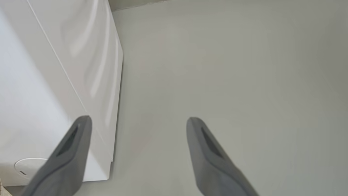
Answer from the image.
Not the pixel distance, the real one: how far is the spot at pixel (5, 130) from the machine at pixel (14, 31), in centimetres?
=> Best guess: 17.7cm.
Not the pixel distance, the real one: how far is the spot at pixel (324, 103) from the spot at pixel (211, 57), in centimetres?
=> Best guess: 27.9cm.
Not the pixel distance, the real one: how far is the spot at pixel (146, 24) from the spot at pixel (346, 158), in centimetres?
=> Best guess: 66.6cm.
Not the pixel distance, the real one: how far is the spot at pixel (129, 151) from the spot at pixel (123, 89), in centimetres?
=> Best guess: 19.1cm.
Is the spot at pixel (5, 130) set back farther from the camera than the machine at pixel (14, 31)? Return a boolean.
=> true
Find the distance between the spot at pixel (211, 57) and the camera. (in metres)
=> It's roughly 0.686m from the lens.
